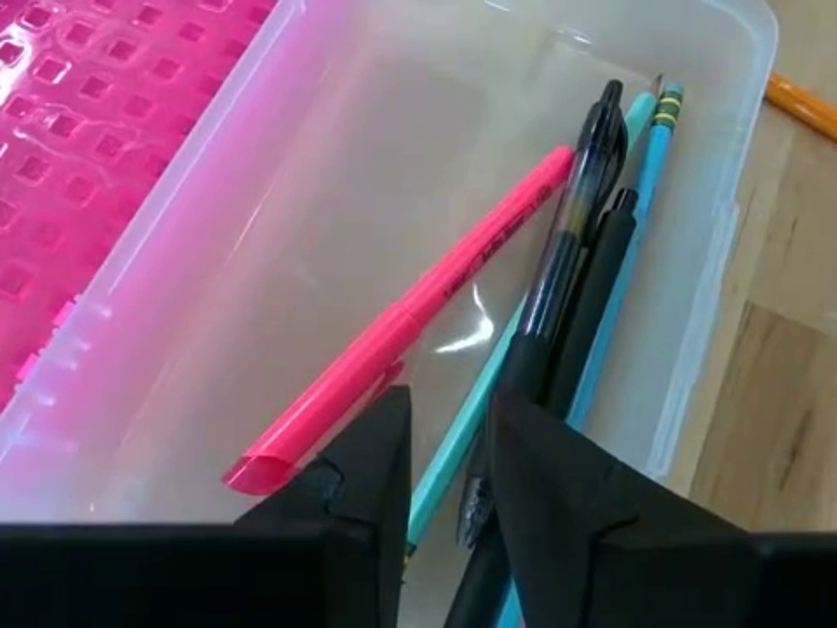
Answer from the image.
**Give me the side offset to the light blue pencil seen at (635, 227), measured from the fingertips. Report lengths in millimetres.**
58 mm to the right, roughly.

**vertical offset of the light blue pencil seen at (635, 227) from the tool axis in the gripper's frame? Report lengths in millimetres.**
In gripper coordinates, the vertical correction needed to align with the light blue pencil seen at (635, 227) is 23 mm up.

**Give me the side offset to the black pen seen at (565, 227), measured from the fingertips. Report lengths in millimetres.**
37 mm to the right, roughly.

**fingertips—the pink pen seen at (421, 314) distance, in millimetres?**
Distance is 52 mm.

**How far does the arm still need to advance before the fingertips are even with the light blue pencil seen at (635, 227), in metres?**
The light blue pencil seen at (635, 227) is 0.070 m ahead.

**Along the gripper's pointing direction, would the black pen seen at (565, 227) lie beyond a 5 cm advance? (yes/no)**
yes

